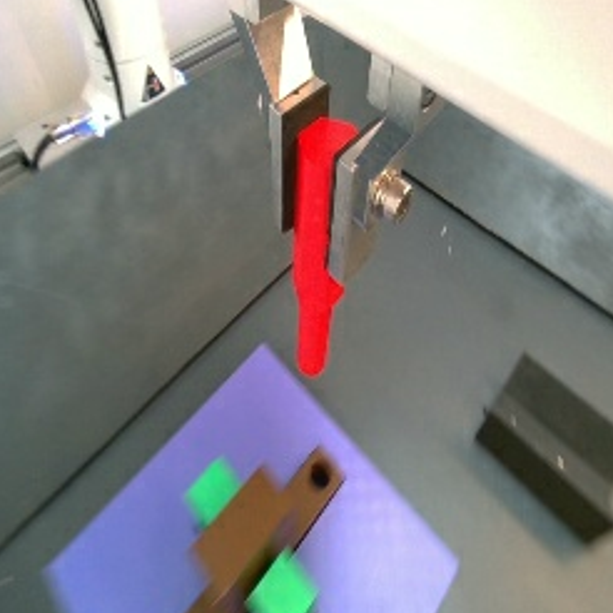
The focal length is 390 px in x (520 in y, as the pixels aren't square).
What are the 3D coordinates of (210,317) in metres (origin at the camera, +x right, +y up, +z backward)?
(-0.114, -0.010, -0.462)

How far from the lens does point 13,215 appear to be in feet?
1.161

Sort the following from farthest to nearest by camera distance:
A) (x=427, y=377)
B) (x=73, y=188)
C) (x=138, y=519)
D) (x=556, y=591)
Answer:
(x=427, y=377), (x=73, y=188), (x=556, y=591), (x=138, y=519)

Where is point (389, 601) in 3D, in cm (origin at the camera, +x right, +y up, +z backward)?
(6.2, -16.6, -29.0)

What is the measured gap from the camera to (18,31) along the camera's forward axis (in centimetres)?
68.3

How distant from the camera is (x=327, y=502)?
0.321 m

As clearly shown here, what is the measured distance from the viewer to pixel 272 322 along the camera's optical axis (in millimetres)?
485

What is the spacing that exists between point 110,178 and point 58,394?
173 millimetres

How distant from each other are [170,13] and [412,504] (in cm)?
88.4

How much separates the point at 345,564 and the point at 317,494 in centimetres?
4.4

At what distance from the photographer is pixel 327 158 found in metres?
0.125

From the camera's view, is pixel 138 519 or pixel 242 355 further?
pixel 242 355

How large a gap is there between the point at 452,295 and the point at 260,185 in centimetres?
27.0

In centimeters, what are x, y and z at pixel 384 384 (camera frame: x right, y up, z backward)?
(8.9, -6.7, -44.4)

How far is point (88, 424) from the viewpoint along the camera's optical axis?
38.9 cm

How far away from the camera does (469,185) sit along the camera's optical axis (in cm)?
57.8

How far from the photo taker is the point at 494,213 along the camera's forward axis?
56.0 cm

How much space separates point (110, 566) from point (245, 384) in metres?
0.156

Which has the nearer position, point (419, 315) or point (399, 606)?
point (399, 606)

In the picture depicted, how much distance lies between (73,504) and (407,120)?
0.412m

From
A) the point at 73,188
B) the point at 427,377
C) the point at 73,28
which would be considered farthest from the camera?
the point at 73,28

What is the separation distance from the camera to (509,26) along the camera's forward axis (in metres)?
0.063
